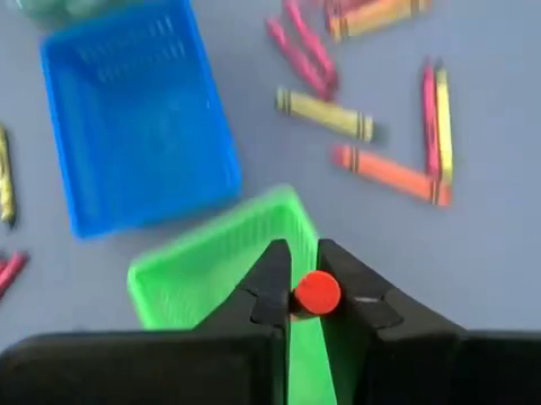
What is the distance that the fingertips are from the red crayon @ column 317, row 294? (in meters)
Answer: About 0.034 meters
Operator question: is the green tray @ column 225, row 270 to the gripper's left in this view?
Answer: Yep
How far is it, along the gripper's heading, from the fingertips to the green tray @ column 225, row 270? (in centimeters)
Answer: About 14.0 centimeters
